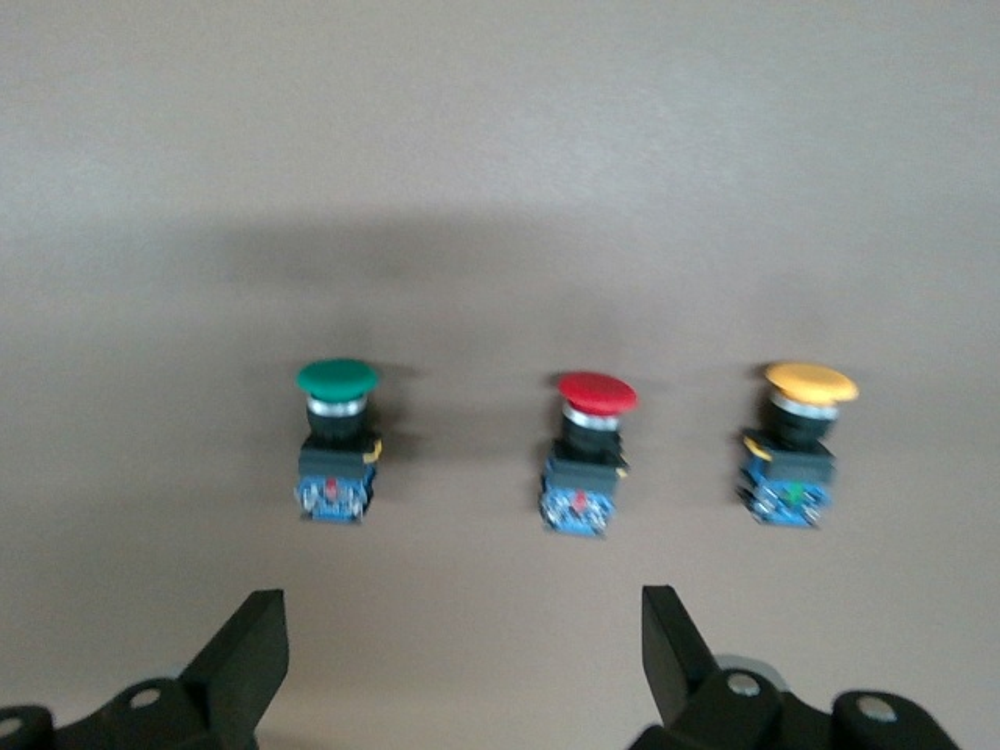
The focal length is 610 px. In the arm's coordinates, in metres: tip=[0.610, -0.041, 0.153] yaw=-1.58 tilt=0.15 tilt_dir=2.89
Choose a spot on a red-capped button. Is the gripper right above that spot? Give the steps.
Red-capped button: at (589, 453)
Spot straight below the gripper: (490, 414)
Gap right in the picture ≈ 0.049 m
Gap up in the picture ≈ -0.013 m
Picture right, in the arm's axes = (cos(yaw), sin(yaw)) = (cos(-1.58), sin(-1.58)) = (-0.009, -1.000)
Picture up, in the arm's axes = (-sin(yaw), cos(yaw)) = (1.000, -0.009)
Move = gap right × picture right + gap up × picture up = 0.049 × (-0.009, -1.000) + (-0.013) × (1.000, -0.009) = (-0.013, -0.049) m
New position = tip + move = (0.610, -0.041) + (-0.013, -0.049) = (0.597, -0.090) m
Distance to move = √((-0.013)² + (-0.049)²) = 0.051 m
Lined up (within 0.02 m)? 0.051 ≥ 0.02, so no
